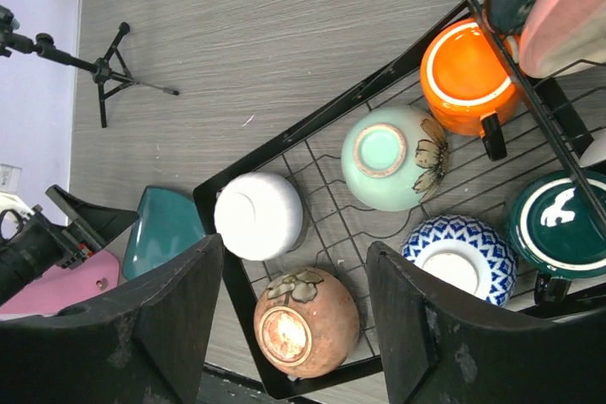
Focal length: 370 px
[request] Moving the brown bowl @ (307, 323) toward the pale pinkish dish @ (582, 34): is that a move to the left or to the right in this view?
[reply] right
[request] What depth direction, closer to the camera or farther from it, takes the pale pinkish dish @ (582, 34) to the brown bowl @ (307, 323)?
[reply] farther
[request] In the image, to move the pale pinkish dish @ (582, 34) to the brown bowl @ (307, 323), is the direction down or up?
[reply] down
